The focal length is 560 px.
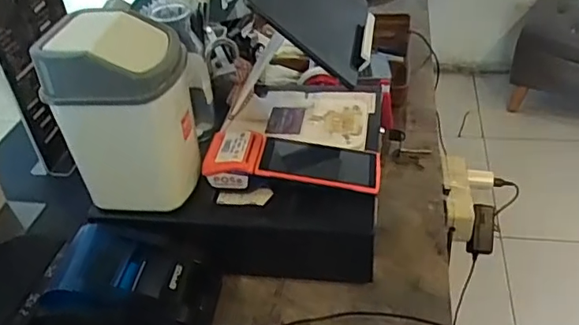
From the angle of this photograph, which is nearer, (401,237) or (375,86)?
(401,237)

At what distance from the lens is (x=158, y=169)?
0.66 meters

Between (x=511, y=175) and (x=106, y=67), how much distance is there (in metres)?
2.16

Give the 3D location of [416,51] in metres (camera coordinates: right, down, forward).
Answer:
(0.256, -0.223, 1.122)

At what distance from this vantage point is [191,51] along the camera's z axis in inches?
29.85

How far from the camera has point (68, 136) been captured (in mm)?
627

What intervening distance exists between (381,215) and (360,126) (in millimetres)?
133

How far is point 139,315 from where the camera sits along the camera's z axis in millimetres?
604

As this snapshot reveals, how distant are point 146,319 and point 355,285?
254 millimetres

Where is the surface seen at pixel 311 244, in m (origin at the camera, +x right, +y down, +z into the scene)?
(0.027, 0.097, 0.664)

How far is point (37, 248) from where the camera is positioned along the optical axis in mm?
791

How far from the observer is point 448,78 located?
253.9cm

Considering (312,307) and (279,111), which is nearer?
(312,307)

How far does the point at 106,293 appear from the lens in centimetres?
60.0

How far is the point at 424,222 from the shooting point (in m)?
0.79

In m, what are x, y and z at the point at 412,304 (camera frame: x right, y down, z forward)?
(0.146, 0.169, 0.667)

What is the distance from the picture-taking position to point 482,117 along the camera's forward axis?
240.7 cm

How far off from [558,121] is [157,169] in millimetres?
2122

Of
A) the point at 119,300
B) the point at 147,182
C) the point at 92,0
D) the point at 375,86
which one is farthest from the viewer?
the point at 92,0

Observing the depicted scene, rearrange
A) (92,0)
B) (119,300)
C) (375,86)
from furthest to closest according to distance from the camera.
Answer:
(92,0)
(375,86)
(119,300)

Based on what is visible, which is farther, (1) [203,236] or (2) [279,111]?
(2) [279,111]

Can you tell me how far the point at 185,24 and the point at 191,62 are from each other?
5.0 cm

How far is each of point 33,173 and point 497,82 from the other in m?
2.34
